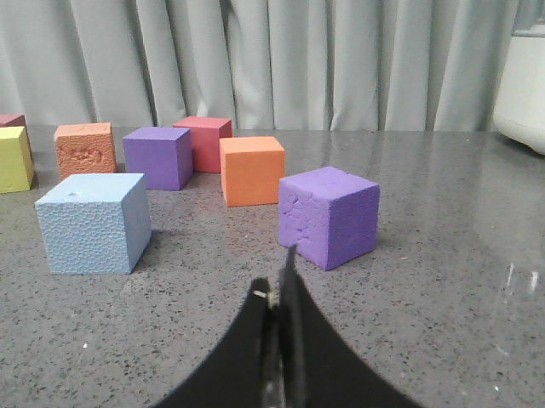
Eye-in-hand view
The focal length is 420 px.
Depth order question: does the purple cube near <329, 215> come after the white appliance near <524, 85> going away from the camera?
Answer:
no
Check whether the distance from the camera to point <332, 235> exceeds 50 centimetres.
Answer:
no
